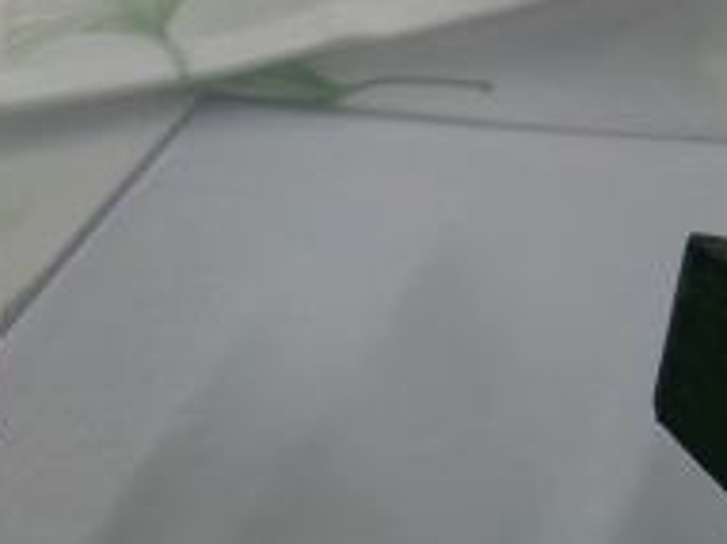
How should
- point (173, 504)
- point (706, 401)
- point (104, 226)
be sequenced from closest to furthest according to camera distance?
point (706, 401), point (173, 504), point (104, 226)

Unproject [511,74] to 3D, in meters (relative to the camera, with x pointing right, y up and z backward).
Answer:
(0.032, 0.043, -0.186)

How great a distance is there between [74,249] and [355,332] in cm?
5.8

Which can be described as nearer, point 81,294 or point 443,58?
point 81,294

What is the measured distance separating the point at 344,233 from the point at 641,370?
0.06 metres

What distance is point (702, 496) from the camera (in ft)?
0.47

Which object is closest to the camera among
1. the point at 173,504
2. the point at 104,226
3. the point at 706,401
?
the point at 706,401

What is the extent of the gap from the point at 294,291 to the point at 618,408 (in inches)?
2.44

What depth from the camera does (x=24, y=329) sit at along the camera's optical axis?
0.490 ft

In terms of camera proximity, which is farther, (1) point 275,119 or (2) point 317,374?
(1) point 275,119

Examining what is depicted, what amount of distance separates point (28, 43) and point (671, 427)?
0.15 m

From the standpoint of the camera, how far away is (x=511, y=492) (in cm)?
14.3

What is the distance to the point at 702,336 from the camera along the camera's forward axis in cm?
9.8

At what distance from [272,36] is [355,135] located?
0.102 feet

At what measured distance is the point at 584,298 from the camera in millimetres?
162

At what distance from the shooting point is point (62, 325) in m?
0.15

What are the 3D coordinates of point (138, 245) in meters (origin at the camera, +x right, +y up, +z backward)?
(-0.045, 0.005, -0.160)

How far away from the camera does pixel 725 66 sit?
7.44 inches

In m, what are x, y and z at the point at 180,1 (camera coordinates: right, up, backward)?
(-0.042, 0.062, -0.188)

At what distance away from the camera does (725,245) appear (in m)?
0.10

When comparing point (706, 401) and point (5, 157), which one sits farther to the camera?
point (5, 157)

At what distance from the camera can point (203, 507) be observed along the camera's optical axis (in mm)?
137

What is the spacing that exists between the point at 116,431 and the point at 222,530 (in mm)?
26
